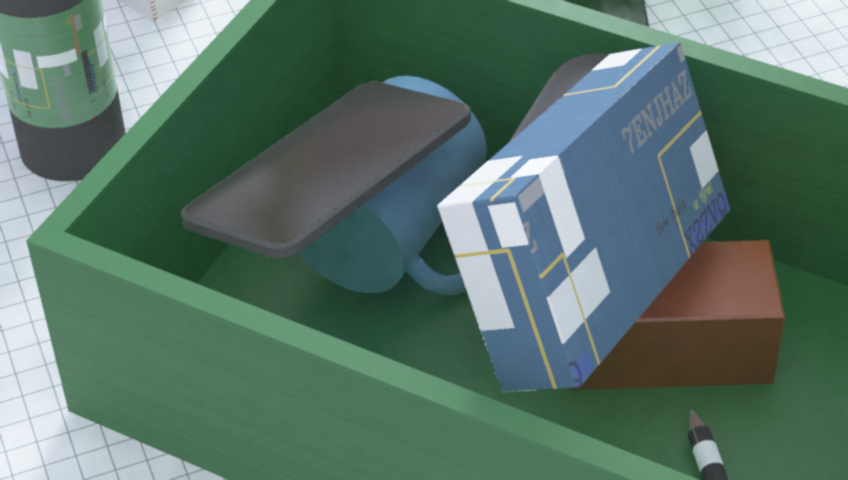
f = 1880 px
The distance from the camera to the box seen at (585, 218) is 0.79 meters.
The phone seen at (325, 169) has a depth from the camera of 0.89 meters.
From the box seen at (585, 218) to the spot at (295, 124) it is 0.27 meters.
